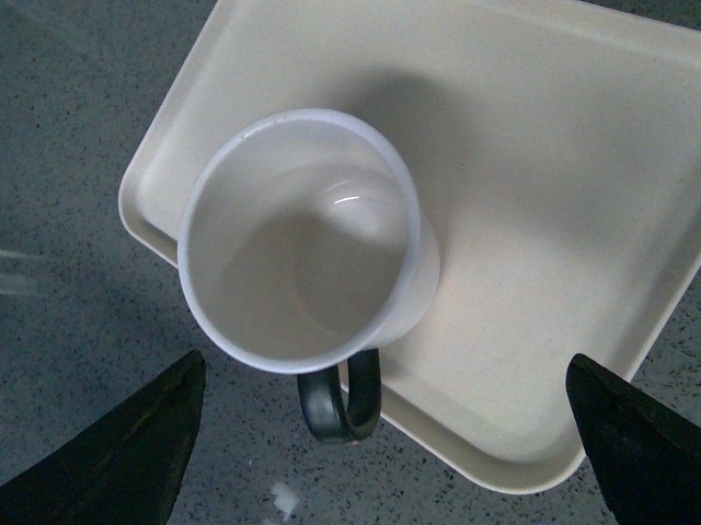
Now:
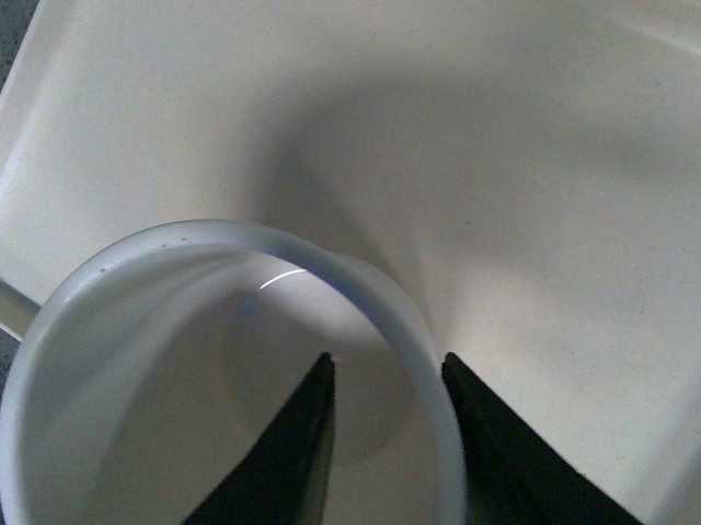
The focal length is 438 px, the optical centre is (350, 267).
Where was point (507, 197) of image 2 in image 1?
[488, 146]
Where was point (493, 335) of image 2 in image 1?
[479, 238]
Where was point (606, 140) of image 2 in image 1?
[555, 105]
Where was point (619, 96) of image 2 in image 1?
[563, 77]
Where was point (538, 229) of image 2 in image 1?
[510, 165]
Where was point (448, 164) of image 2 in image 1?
[449, 128]
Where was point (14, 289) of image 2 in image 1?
[159, 229]
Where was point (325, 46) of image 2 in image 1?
[370, 62]
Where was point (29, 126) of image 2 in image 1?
[179, 125]
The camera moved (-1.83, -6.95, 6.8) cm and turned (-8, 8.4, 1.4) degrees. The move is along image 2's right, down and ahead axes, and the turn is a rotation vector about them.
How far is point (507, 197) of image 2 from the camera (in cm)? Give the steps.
Match in image 1: (488, 146)
Lens distortion: small
With the camera's turn undone = (488, 146) rotated by (8, -8.4, -1.4) degrees = (421, 80)
Shift in y = 80 - 197 = -117 px
Pixels from centre = 80 - 267 = -187 px
Depth = (focal length × move down - pixels from centre × move ahead) / shift = (438 × (-6.95) - (-187) × 6.8) / (-117) = (-3044.1 - (-1271.6)) / (-117) = -1772.5 / (-117) = 15.1 cm
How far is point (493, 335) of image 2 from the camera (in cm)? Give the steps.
Match in image 1: (479, 238)
Lens distortion: small
With the camera's turn undone = (479, 238) rotated by (8, -8.4, -1.4) degrees = (412, 175)
Shift in y = 175 - 335 = -160 px
Pixels from centre = 175 - 267 = -92 px
Depth = (focal length × move down - pixels from centre × move ahead) / shift = (438 × (-6.95) - (-92) × 6.8) / (-160) = (-3044.1 - (-625.6)) / (-160) = -2418.5 / (-160) = 15.1 cm
